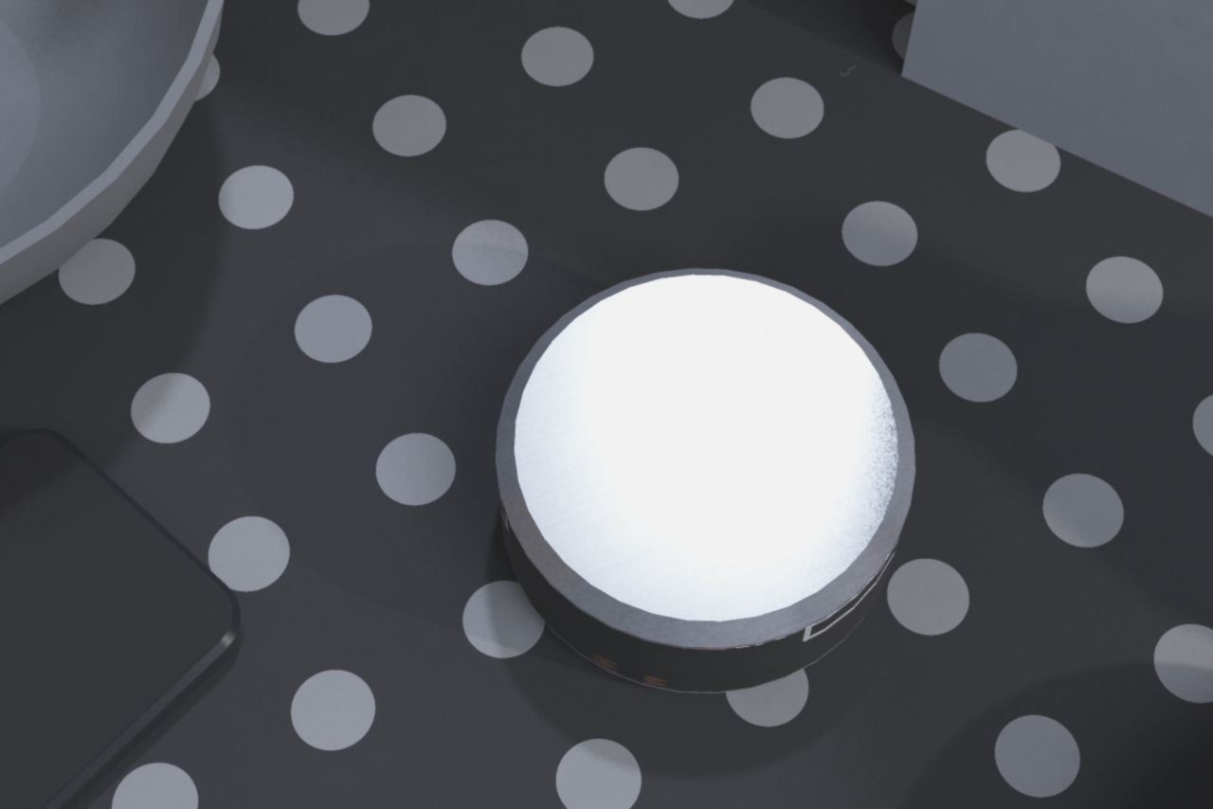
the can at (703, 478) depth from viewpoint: 17 inches.
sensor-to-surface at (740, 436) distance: 17 inches.
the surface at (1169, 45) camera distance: 18 inches.
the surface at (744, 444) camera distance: 17 inches.
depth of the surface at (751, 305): 17 inches.
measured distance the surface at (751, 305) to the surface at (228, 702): 5 inches.
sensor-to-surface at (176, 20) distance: 19 inches.
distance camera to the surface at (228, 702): 17 inches.
